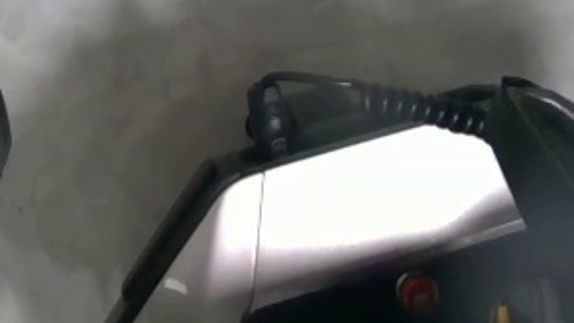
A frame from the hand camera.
Question: Which of the two, point x=42, y=211 or point x=388, y=205, is further from the camera?
Answer: Point x=42, y=211.

Question: dist point x=388, y=205 to point x=42, y=211?
Answer: 0.359 m.

Question: Tell me how far into the scene point x=183, y=251 sits, measured from the camera.
Answer: 0.433 m.

